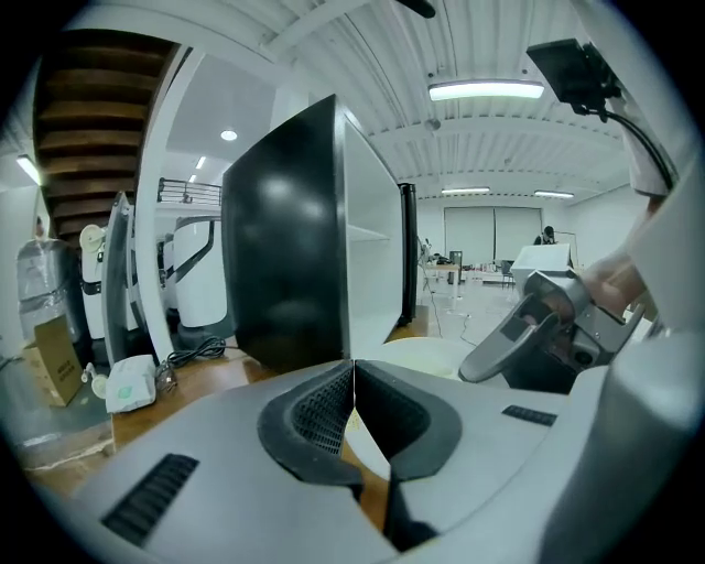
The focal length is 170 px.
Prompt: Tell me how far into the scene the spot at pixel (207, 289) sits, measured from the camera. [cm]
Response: The spot at pixel (207, 289) sits about 112.1 centimetres away.

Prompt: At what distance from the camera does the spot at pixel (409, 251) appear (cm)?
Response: About 76.4 centimetres from the camera.

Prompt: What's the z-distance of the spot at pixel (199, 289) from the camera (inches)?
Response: 42.6 inches, roughly.

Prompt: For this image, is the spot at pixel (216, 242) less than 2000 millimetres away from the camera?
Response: yes

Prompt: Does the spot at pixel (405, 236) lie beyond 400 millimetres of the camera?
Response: yes

